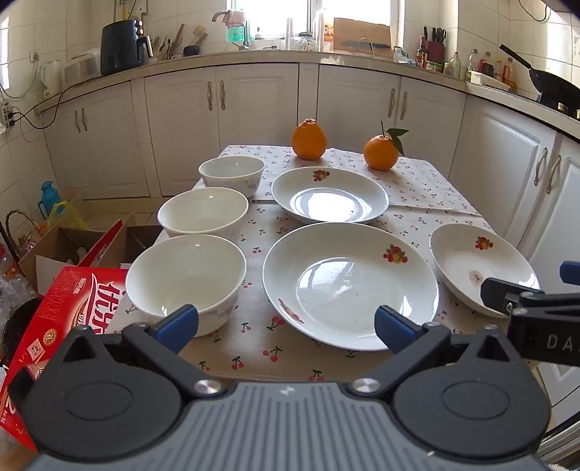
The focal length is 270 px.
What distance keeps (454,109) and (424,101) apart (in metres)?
0.18

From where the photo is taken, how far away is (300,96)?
1.09m

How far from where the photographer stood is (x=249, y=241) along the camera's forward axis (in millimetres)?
355

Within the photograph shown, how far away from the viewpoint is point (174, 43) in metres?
1.23

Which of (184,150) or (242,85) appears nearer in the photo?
(242,85)

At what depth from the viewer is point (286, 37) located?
1239mm

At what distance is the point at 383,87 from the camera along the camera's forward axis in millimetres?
1033

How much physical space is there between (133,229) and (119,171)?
2.679 ft

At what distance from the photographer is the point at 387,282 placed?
0.962 ft

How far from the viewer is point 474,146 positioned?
1008mm

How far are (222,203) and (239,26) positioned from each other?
1.40 m

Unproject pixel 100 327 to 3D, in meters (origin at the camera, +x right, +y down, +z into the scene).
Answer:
(-0.324, 0.146, 0.371)

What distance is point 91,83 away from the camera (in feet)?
3.12

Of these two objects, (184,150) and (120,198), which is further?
(120,198)

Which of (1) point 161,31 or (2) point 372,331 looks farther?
(1) point 161,31

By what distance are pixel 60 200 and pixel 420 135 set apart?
204.5 cm

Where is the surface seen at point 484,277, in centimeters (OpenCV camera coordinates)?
(27.1, 4.6, 29.6)
